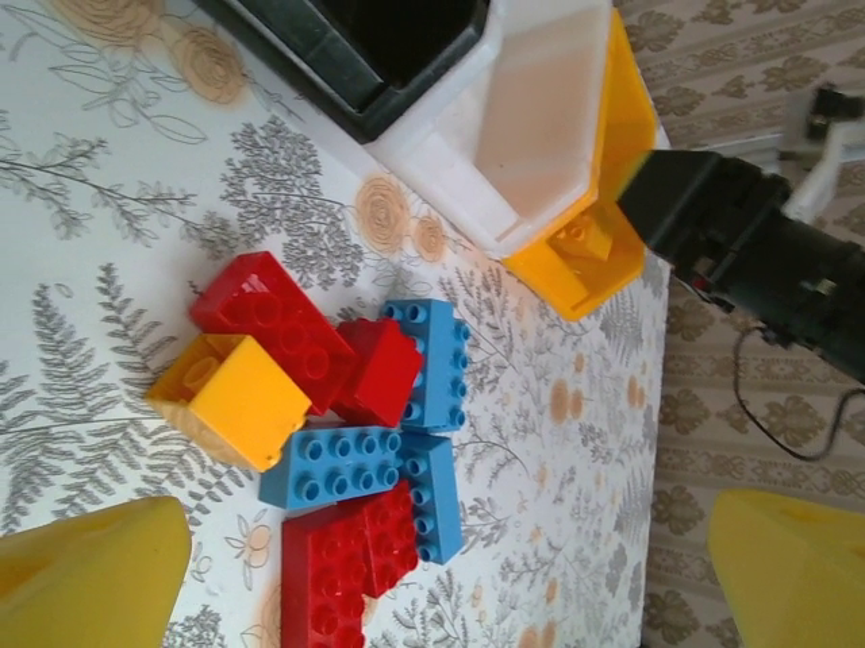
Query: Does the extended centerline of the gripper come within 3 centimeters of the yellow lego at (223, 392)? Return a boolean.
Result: false
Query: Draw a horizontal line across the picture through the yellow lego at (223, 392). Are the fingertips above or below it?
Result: below
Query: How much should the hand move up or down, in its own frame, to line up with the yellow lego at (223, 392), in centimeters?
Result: 2.3 centimeters down
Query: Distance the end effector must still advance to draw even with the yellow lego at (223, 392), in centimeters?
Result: 7.5 centimeters
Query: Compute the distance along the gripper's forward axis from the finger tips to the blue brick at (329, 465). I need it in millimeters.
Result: 106 millimeters
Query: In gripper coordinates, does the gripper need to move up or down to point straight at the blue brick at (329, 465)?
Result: down
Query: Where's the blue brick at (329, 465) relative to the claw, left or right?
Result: left
